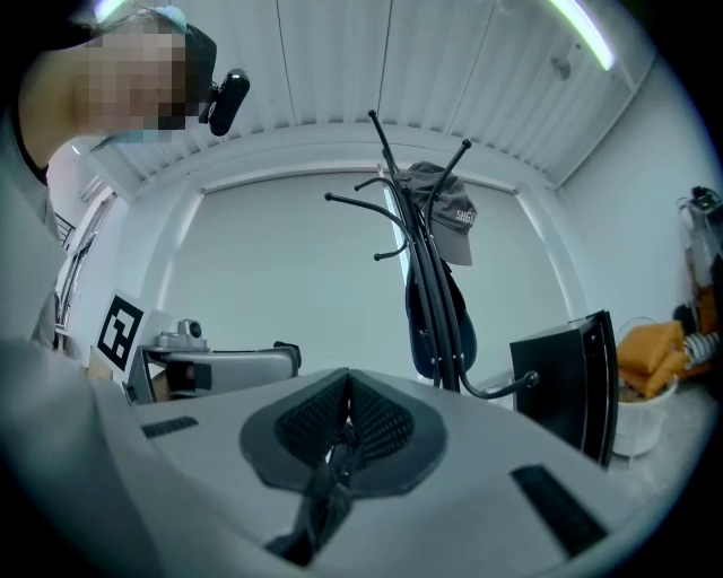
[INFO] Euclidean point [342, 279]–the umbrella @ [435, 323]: 739 mm
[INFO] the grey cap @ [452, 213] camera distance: 324 mm
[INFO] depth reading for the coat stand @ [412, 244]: 348 mm
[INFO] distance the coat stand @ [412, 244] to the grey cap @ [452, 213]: 113 mm
